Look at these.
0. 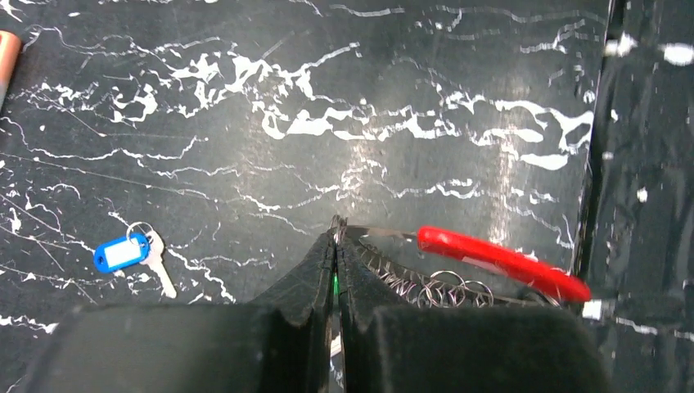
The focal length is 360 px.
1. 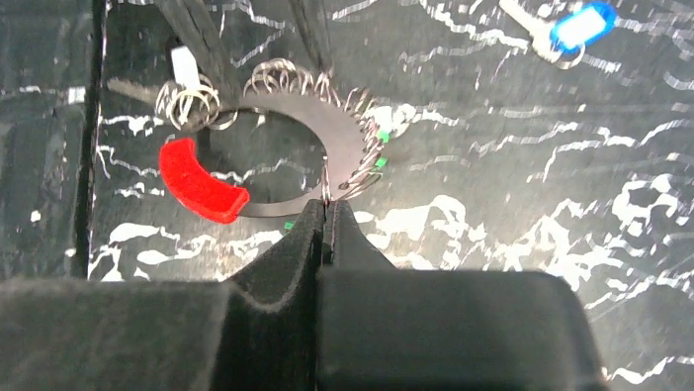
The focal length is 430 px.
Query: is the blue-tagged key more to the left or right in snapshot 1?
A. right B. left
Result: A
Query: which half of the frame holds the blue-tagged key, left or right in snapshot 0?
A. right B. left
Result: B
